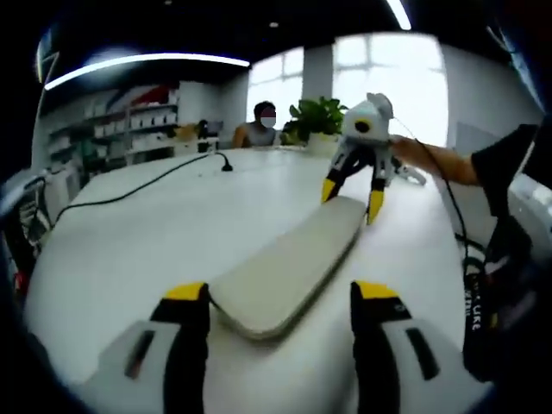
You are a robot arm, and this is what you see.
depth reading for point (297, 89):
2804 millimeters
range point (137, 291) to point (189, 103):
5245 millimeters
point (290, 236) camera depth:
168 millimeters
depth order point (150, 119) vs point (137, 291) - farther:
Point (150, 119)
